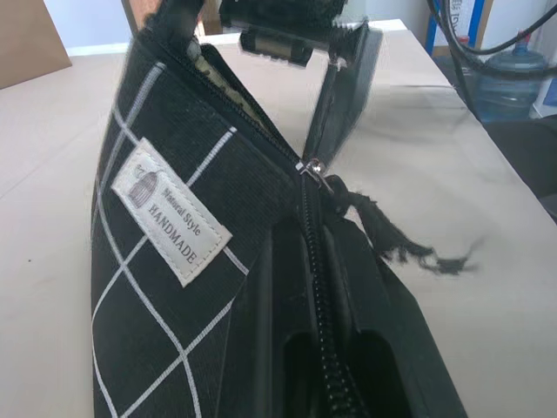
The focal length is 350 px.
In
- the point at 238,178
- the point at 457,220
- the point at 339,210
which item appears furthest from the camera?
the point at 457,220

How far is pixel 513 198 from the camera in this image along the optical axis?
0.210 m

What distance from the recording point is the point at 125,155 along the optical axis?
0.149 m

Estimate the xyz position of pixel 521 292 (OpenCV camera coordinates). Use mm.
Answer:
(110, 38, 156)

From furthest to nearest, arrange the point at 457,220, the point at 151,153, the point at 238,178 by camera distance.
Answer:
1. the point at 457,220
2. the point at 151,153
3. the point at 238,178

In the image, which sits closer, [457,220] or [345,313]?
[345,313]

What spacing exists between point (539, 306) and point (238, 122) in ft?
0.493

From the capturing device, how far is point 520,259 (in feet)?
0.563

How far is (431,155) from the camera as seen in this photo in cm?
25.9

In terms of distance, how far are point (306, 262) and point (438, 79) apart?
383 mm

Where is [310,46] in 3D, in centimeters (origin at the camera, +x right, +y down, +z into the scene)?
(1.3, -6.9, 14.7)

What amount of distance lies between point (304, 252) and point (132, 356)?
9.7cm

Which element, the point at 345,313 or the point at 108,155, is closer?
the point at 345,313

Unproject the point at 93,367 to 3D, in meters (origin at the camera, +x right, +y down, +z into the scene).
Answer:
(-0.081, 0.069, 0.149)

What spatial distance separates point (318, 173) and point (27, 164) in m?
0.350

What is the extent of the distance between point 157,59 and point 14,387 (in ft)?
0.502

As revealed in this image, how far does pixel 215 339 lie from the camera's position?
108mm

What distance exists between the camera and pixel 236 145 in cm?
11.0

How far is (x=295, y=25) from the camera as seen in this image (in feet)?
0.473

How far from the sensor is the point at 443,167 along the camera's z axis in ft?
0.802

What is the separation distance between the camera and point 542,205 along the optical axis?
203 mm

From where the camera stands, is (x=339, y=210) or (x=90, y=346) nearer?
(x=339, y=210)

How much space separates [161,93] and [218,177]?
0.148 ft
